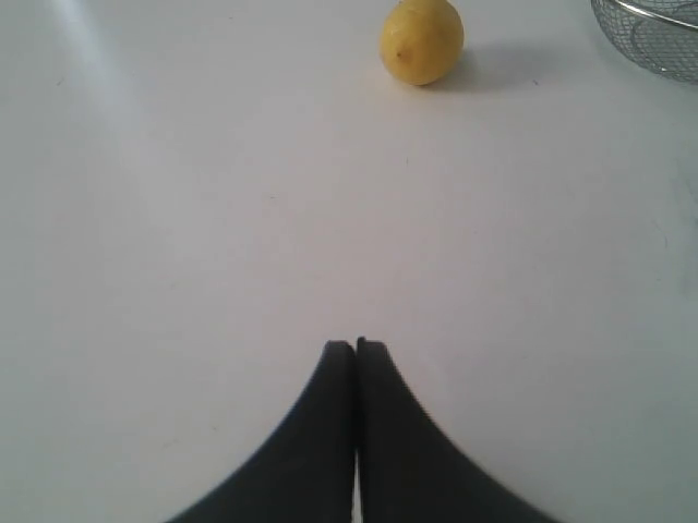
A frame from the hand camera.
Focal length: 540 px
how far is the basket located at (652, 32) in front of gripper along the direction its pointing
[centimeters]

27.6 cm

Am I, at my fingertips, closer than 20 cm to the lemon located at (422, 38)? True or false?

false

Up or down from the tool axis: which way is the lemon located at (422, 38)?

up

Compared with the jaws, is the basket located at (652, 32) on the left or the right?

right

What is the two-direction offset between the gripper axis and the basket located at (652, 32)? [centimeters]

right by 19.6 cm / up by 7.3 cm

